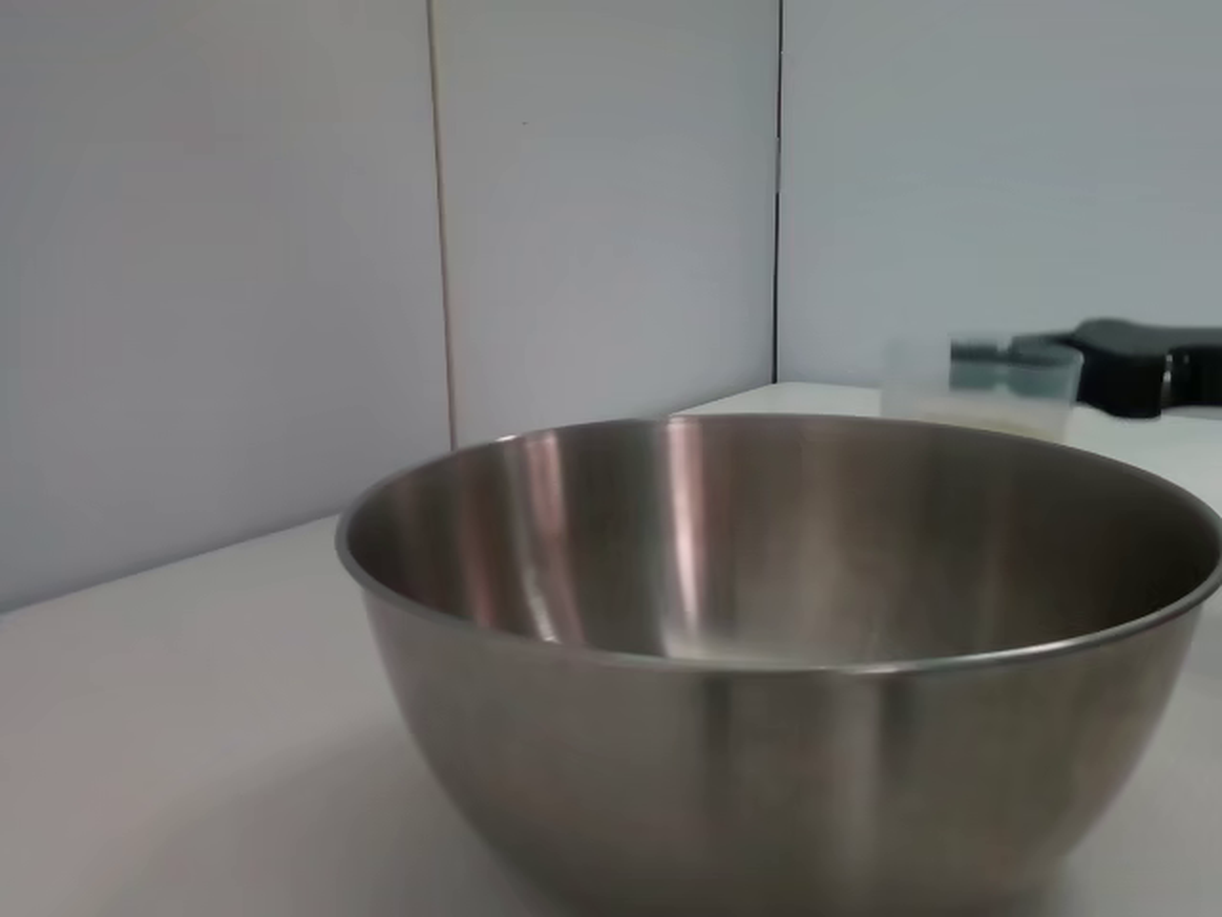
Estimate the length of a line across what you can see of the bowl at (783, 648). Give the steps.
True span ≈ 16.3 cm
Edges: (384, 665), (1180, 665)
Span in pixels = 1180 − 384 = 796 px
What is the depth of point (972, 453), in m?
0.373
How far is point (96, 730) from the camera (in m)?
0.390
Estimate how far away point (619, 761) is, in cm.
21.6
